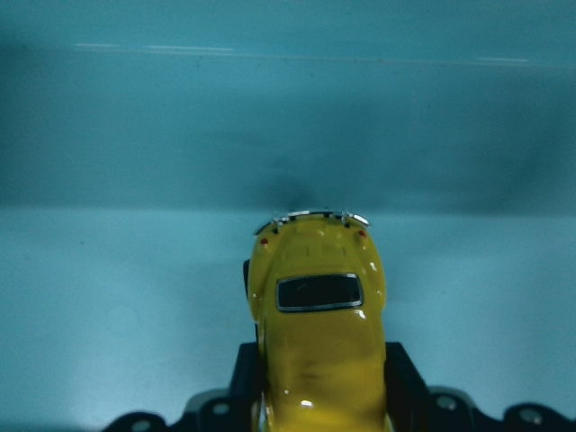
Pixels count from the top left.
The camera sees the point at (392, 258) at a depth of 186 millimeters.
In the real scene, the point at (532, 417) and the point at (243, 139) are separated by 138 millimeters, point to point.
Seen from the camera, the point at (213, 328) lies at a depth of 184 millimeters.
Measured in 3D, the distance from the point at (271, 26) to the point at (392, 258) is 113 millimeters.
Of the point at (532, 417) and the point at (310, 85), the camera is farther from the point at (310, 85).
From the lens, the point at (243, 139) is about 179 millimeters away.
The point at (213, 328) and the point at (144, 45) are 124 millimeters apart.
